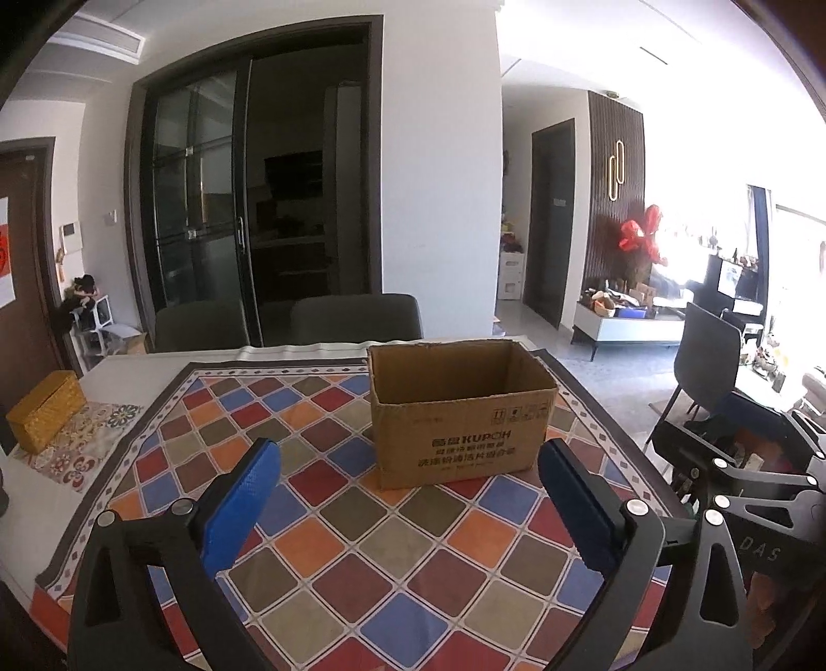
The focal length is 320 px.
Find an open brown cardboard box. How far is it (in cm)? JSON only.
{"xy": [460, 434], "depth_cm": 36.7}
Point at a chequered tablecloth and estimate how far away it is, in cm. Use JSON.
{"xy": [362, 542], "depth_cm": 32.8}
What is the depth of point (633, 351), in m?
2.46
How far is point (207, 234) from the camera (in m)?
1.44
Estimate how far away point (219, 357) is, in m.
0.77
